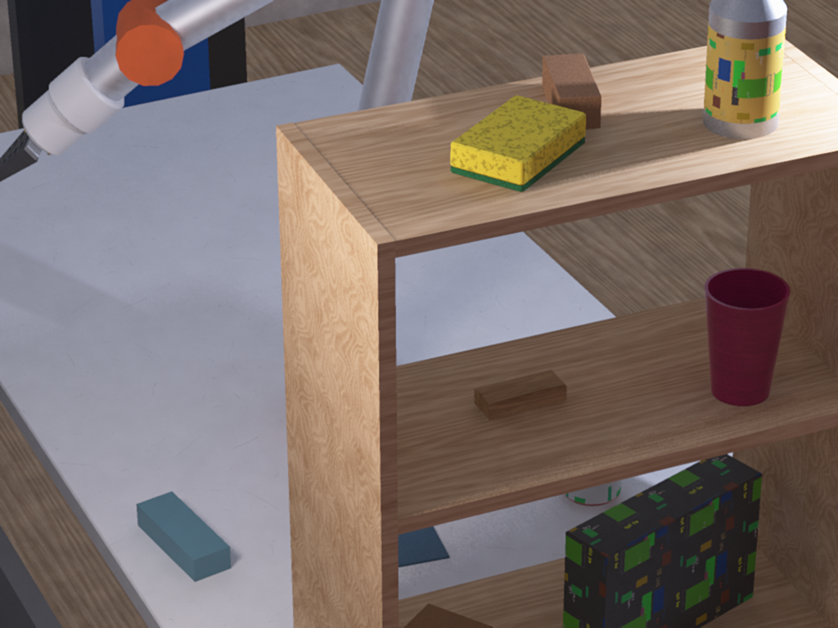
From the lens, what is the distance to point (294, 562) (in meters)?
2.584

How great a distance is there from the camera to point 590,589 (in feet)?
8.241

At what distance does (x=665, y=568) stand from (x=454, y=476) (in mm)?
294

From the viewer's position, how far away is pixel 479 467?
237.7 cm

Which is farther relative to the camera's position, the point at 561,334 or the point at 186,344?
the point at 186,344

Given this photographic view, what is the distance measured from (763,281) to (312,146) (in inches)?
18.13

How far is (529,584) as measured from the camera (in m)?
2.694

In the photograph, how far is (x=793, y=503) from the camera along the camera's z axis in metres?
2.652

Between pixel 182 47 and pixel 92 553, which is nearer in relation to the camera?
pixel 182 47

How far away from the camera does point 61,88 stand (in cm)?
274.9

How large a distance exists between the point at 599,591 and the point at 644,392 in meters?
0.197

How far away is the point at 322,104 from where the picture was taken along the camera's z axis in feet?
12.190

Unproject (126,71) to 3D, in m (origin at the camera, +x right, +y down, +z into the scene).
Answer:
(-0.304, -0.252, 2.719)

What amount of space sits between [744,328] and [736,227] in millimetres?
2901

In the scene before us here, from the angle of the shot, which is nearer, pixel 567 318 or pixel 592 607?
pixel 592 607

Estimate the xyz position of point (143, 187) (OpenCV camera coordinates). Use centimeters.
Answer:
(-36.8, -16.9, 349.6)

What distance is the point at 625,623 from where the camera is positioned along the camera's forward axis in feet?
8.322
